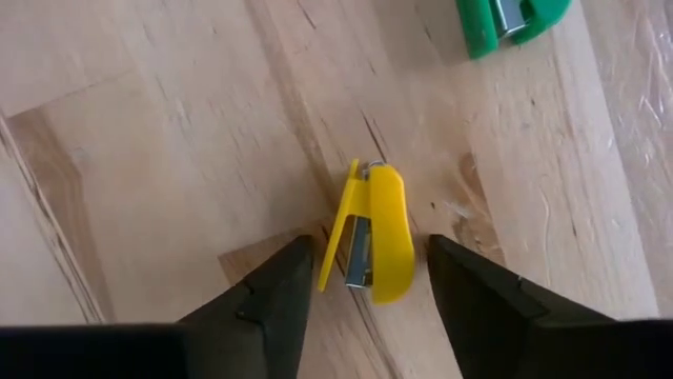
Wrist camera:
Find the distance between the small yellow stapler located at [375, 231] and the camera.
3.7 inches

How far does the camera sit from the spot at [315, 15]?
4.0 inches

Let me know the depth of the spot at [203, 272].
4.5 inches

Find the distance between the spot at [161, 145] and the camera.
4.3 inches

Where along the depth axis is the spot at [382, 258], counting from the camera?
3.7 inches

